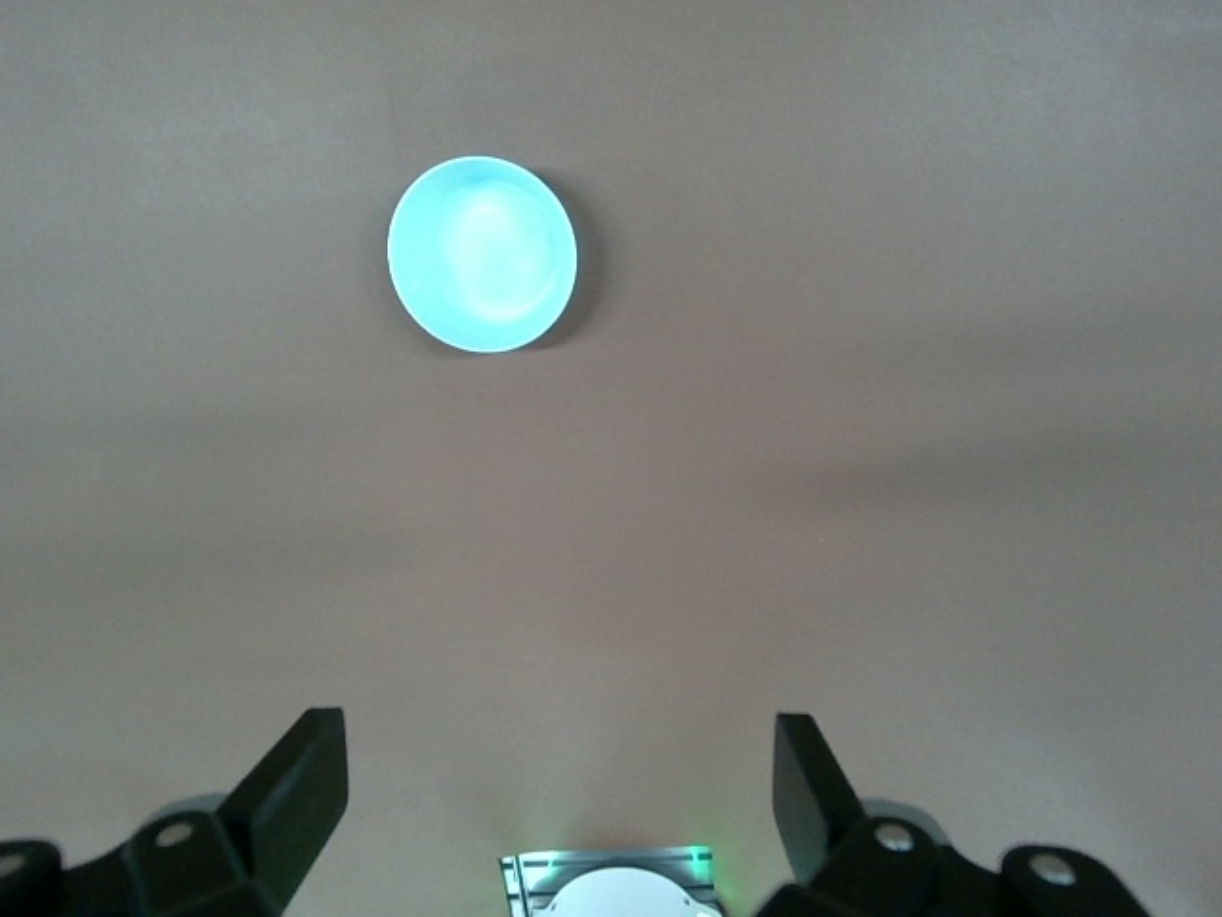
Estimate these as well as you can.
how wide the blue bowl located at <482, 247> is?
12.0 centimeters
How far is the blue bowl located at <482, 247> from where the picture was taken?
50.0 centimeters
